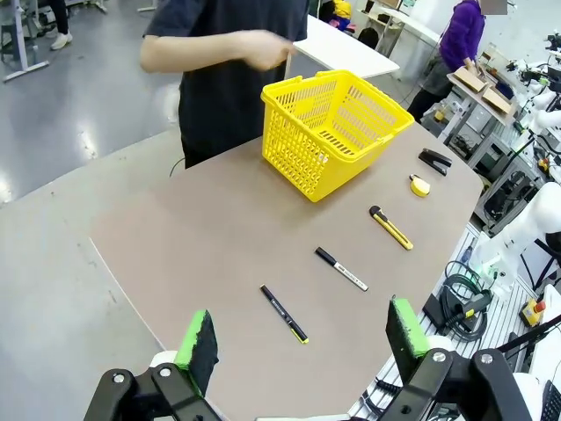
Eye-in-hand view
**What depth does the camera see point [106, 324] at?**
1.22 m

**I want to know how far point [384, 133] is from the camera.**
0.84 m

**What's the camera-distance offset of point [415, 51] beyond point [23, 320]?**
2.22 m

**Quick check: how far is point [415, 51] from point [106, 324]?**
4.01 m

**distance from point [55, 39] to point [83, 19]?**
0.63 m

**How far off is point [55, 39] from whoever took this picture?**
2.56 m

**From where this photo was taken, how far away is point [433, 262]?**
0.74 m

**Tell me the distance from the viewpoint to point [83, 19].**
2.96 m

